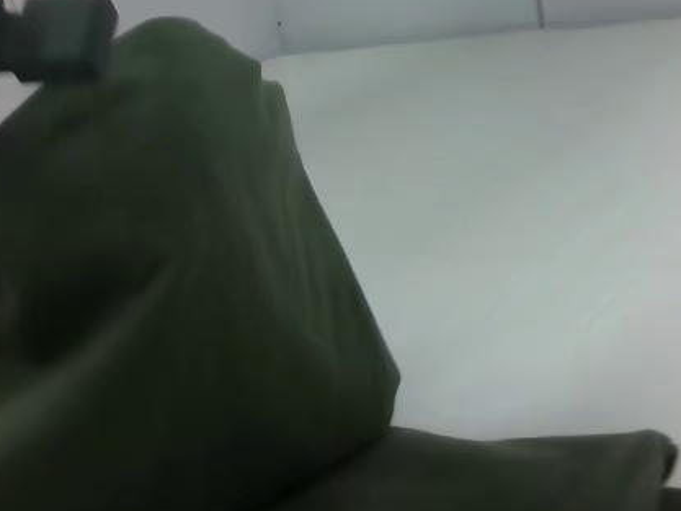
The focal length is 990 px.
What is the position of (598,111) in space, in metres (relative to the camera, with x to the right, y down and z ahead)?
(0.196, -0.110, 0.751)

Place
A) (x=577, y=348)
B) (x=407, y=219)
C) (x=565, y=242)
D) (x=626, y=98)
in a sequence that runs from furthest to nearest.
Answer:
1. (x=626, y=98)
2. (x=407, y=219)
3. (x=565, y=242)
4. (x=577, y=348)

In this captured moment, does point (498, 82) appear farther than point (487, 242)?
Yes

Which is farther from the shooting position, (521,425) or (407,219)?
(407,219)

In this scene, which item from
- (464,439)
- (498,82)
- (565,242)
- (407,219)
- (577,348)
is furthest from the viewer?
(498,82)

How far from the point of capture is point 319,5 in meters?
1.248

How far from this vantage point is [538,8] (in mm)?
1066

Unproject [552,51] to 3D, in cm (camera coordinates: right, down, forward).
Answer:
(21.0, -20.2, 97.3)

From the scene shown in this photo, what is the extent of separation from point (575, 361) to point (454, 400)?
5.3 centimetres

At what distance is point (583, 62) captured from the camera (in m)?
0.903

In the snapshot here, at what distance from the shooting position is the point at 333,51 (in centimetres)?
125.1

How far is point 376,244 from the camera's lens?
1.928 ft

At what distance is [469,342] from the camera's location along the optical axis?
1.459ft

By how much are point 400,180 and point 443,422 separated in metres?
0.330

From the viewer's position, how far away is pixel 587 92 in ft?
2.653

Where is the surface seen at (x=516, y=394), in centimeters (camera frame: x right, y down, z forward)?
(6.9, 5.4, 39.3)

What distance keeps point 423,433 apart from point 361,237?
25.9cm

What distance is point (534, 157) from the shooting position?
68.0 centimetres

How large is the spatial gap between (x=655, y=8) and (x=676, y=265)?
1.965 ft

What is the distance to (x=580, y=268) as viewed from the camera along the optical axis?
0.493 m

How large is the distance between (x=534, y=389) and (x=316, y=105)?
2.077 ft

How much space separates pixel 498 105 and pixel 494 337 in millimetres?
425

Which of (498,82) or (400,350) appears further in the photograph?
(498,82)
